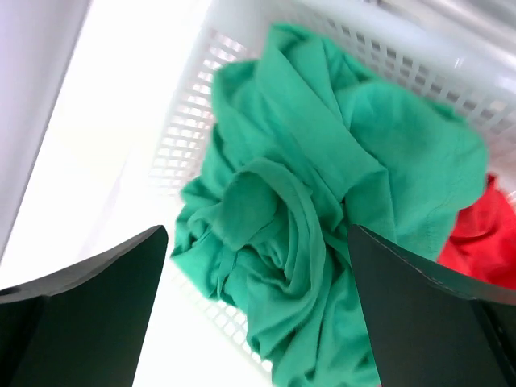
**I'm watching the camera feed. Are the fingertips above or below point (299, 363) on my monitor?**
Above.

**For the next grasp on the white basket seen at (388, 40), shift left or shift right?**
Right.

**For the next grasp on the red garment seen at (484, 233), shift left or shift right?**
Right.

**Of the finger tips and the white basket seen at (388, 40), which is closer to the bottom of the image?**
The finger tips.

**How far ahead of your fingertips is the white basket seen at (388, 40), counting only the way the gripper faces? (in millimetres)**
~102mm.

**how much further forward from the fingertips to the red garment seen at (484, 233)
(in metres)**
~0.035m.

